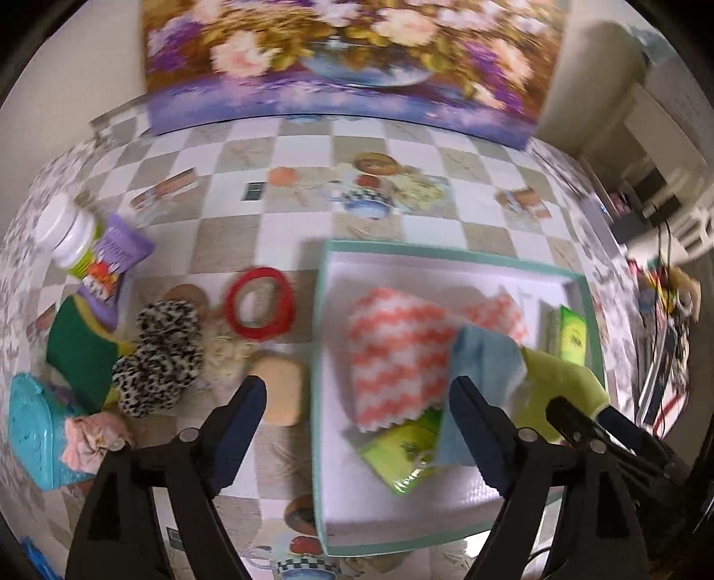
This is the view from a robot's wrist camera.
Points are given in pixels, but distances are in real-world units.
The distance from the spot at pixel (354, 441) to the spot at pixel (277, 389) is 6.7 centimeters.
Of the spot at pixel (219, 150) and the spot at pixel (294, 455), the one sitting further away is the spot at pixel (219, 150).
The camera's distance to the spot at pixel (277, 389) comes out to 17.4 centimeters.
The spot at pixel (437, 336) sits 17.3 centimeters from the camera.
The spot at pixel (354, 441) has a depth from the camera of 18.1 centimeters.
